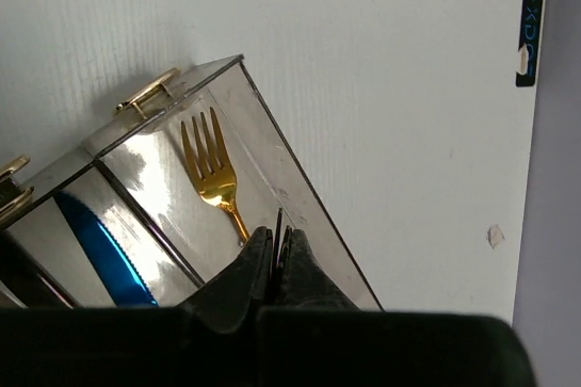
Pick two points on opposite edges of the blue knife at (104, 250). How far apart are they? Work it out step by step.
Real span ~ 1.6 cm
Edge pixels: (90, 259), (116, 243)
Apparent span = sqrt((116 - 90)**2 + (259 - 243)**2) = 31 px
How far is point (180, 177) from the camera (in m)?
0.252
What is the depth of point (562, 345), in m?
0.456
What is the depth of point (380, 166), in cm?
33.6
